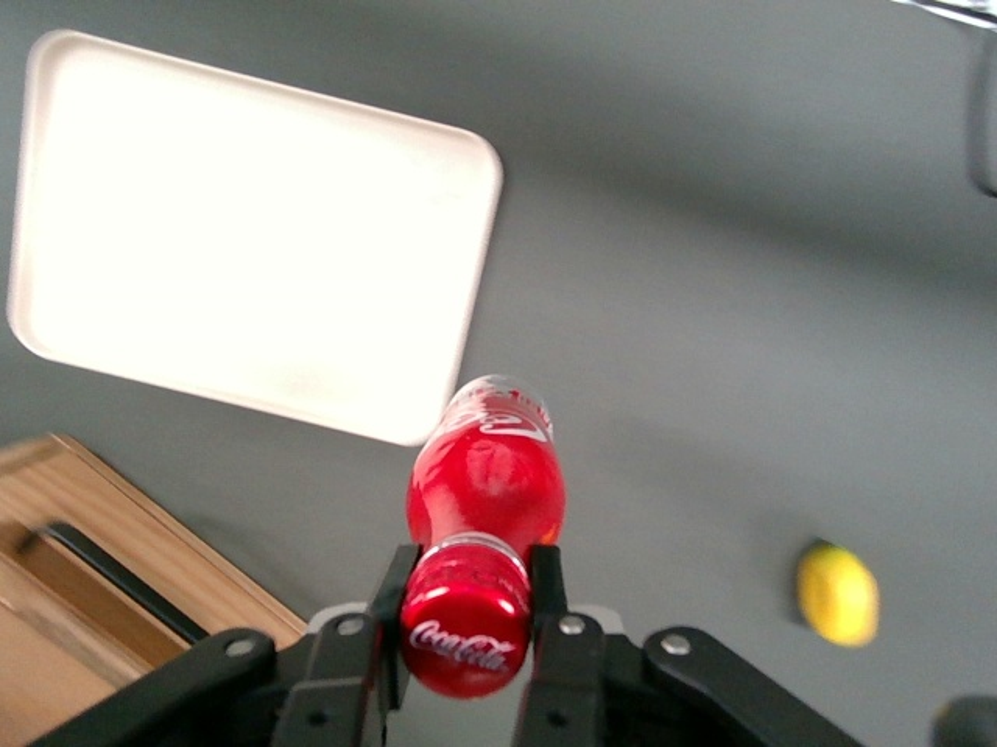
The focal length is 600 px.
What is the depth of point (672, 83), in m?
0.471
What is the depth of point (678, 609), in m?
0.552
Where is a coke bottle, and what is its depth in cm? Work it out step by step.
Location: (486, 486)
Edge pixels: (411, 532), (554, 540)
Apparent size = sqrt((554 - 411)^2 + (540 - 532)^2) = 143 px
Actual size: about 3.8 cm
Distance = focal length * actual size / apparent size = 600 * 3.8 / 143 = 15.9 cm
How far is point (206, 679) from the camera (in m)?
0.094
